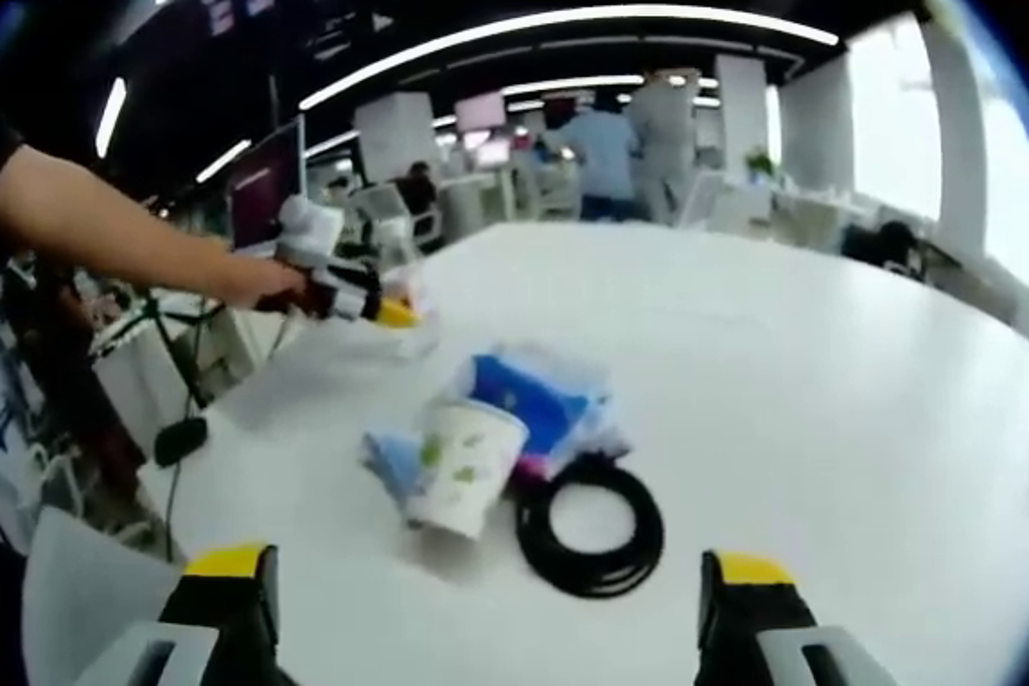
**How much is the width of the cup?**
approx. 2.3 inches

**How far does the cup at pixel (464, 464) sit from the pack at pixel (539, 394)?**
approx. 4.1 inches

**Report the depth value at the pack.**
approx. 12.1 inches

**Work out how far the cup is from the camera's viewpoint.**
approx. 9.1 inches

